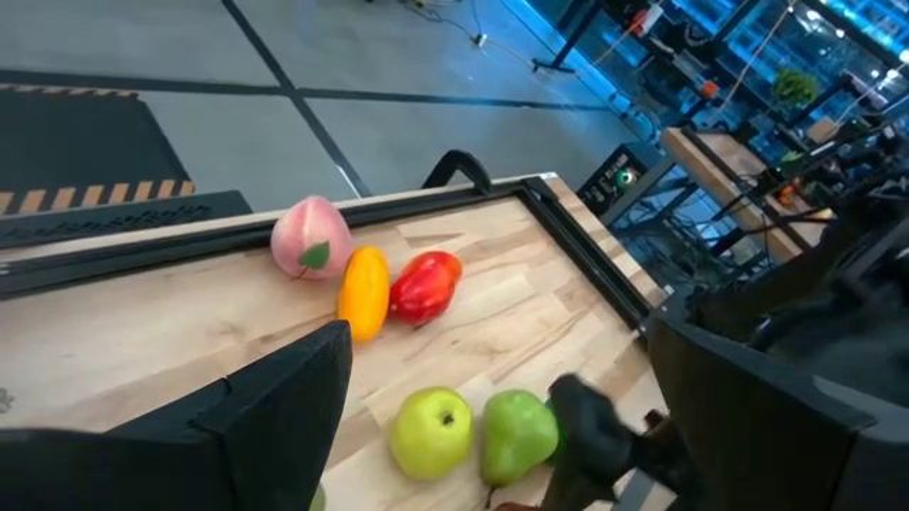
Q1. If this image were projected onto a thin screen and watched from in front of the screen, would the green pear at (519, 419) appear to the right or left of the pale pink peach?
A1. Right.

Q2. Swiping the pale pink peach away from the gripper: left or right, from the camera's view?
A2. Left.

